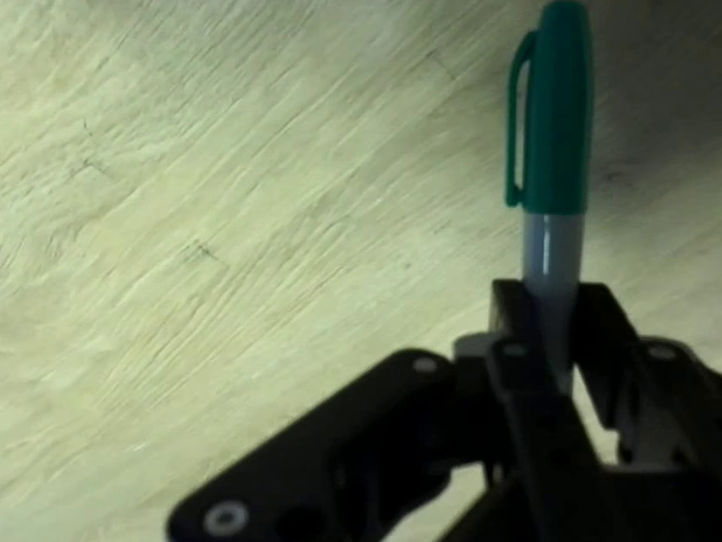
> Work out how far point 444,301 is from the camera's viewpoint.
13.7 in
> Say which is nearer to the lens: point 277,413 or point 175,131.
point 175,131
> Check: point 172,8 nearer than 6.1 in to camera? True or false?
false
> From the camera, how far is point 382,82?
10.5 in
> Of the two, point 316,480 and point 266,83, which is closest to the camera?
point 316,480
